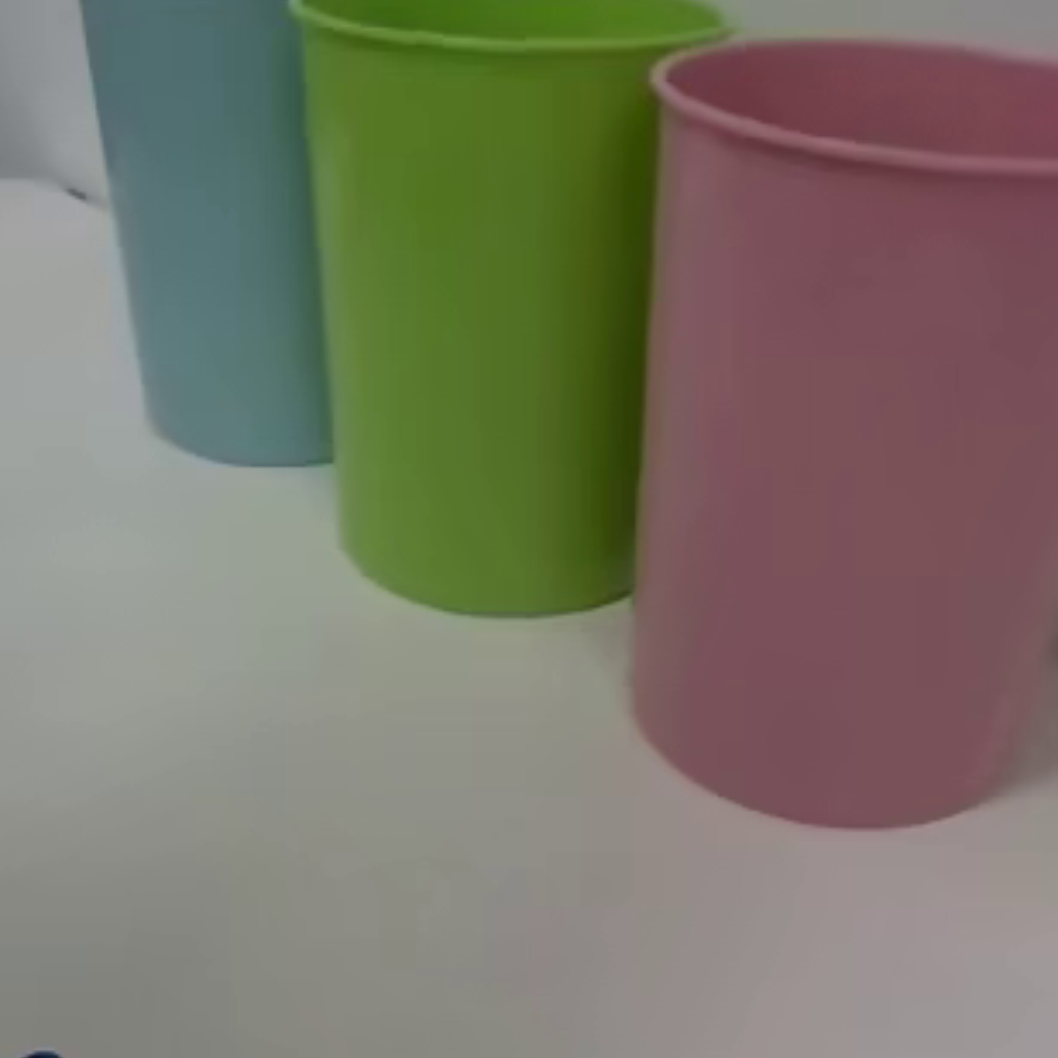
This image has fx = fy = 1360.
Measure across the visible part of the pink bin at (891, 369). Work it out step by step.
True size ≈ 26.4 cm
Edge pixels: (907, 821), (938, 45)
Apparent size = √((938 - 907)² + (821 - 45)²) = 777 px
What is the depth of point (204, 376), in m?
0.64
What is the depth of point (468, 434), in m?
0.52
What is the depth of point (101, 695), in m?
0.51
